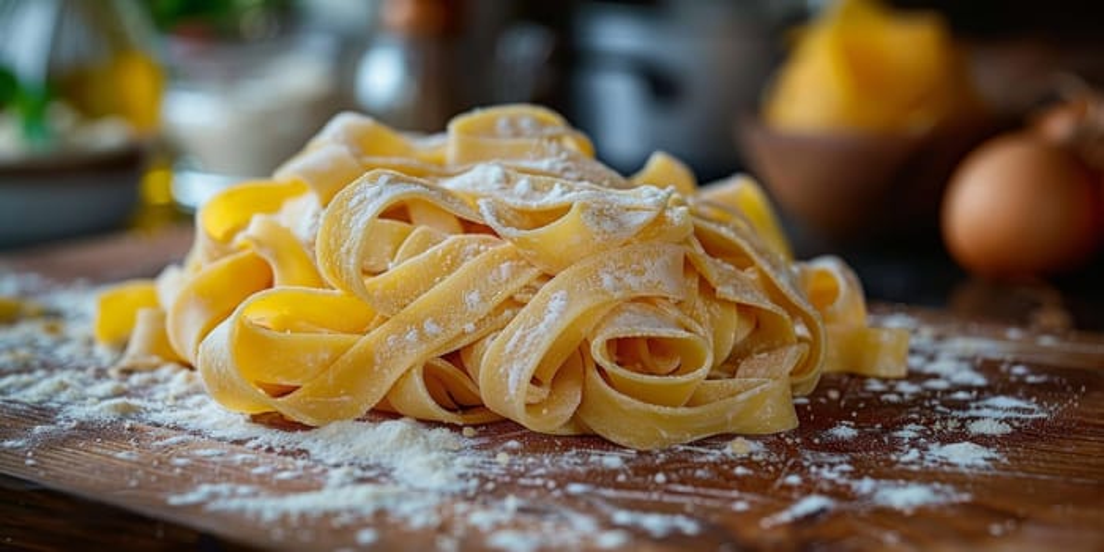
Guess the length of the pile of fresh pasta at pixel 499,289. Answer in m. Digits only. -> 0.216
The pile of fresh pasta at pixel 499,289 or the brown egg at pixel 1021,208, farther from camera? -> brown egg
Does the brown egg at pixel 1021,208 surpass 0.08 m in width? -> nope
What's the length of the vector from the brown egg at pixel 1021,208 to the pile of fresh pasta at pixel 499,289? Answer in m. Digits only. -> 0.273
